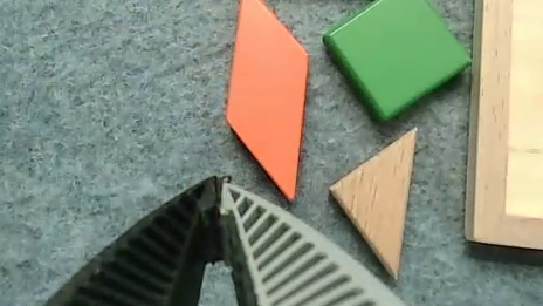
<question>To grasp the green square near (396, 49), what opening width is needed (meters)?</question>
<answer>0.037</answer>
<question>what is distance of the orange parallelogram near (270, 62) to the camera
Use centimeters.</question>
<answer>17.5</answer>
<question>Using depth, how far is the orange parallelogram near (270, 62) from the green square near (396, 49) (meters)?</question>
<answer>0.041</answer>
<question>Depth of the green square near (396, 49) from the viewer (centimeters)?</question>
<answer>17.4</answer>
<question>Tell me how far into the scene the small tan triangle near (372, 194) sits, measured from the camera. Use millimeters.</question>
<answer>168</answer>
